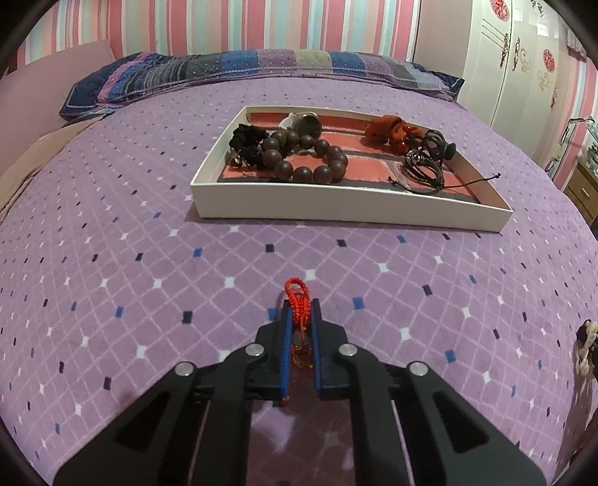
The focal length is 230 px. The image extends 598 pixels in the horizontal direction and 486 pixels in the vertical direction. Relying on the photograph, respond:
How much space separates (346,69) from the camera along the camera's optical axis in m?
0.811

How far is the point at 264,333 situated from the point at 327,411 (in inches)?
2.22

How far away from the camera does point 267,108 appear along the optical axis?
32.2cm

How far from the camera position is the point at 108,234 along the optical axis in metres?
0.165

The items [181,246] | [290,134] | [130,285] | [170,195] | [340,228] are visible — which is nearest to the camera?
[130,285]

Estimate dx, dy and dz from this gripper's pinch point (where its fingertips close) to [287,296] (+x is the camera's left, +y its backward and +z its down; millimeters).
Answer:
(7, -10, -3)

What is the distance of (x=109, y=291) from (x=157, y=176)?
16.6 cm

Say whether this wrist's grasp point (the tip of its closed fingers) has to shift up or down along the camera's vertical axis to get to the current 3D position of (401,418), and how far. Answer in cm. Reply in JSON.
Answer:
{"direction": "down", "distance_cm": 2.0}

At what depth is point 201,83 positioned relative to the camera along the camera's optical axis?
738mm

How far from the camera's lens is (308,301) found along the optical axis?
13.0 centimetres

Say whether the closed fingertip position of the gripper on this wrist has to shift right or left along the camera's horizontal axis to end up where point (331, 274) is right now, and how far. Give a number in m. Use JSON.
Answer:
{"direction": "right", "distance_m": 0.022}

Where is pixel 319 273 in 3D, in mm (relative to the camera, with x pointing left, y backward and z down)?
(-13, -152, 18)

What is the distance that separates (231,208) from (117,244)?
0.368 feet

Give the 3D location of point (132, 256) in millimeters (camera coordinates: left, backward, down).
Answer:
(135, -150, 9)

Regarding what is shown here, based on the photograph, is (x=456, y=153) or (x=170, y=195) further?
(x=456, y=153)

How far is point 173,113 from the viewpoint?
444 millimetres

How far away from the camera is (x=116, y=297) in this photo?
0.124 metres

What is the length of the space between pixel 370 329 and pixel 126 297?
0.164 metres

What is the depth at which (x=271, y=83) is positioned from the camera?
0.659 metres

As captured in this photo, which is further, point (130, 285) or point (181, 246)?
point (181, 246)

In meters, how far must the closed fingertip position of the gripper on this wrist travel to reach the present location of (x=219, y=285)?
0.053

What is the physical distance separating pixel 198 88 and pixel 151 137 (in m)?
0.553

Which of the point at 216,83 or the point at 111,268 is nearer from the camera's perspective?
the point at 111,268

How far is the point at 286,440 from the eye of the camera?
0.272 ft

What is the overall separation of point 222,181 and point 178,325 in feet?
0.498

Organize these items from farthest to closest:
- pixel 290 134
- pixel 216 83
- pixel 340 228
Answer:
1. pixel 216 83
2. pixel 290 134
3. pixel 340 228

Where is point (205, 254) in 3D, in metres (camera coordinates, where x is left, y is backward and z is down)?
(0.069, -0.159, 0.007)
